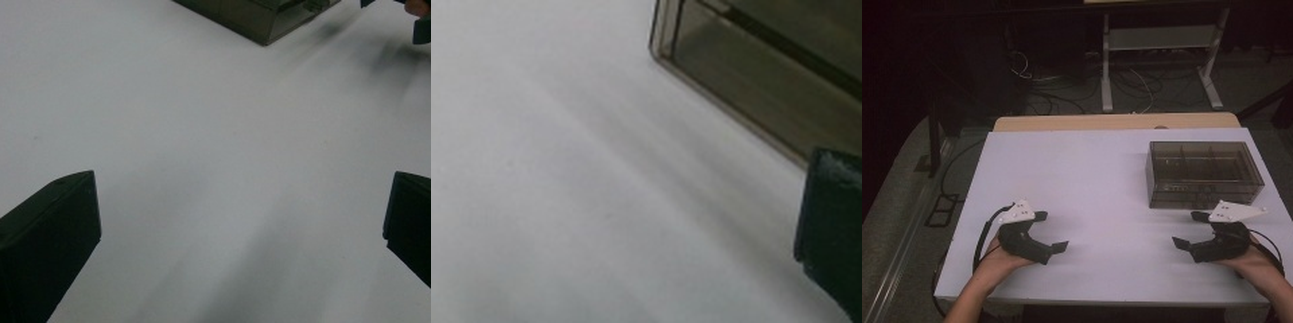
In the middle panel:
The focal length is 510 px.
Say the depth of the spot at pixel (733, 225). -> About 0.159m.
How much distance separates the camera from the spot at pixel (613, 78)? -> About 0.190m.
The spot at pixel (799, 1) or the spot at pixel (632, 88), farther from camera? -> The spot at pixel (632, 88).
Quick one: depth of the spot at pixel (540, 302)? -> About 0.139m.
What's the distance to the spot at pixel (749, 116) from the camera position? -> About 0.178m.
